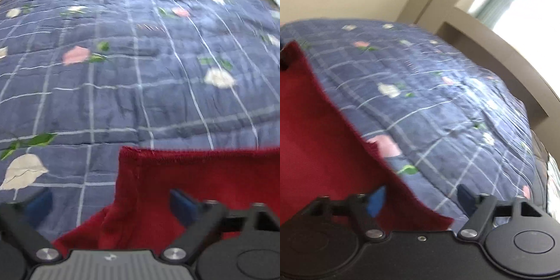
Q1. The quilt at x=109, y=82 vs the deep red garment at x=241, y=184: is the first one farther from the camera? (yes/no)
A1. Yes

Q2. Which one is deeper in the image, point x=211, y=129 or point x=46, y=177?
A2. Point x=211, y=129

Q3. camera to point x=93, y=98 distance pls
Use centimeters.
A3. 25.7 cm

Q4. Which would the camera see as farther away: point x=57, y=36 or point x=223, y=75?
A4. Point x=57, y=36

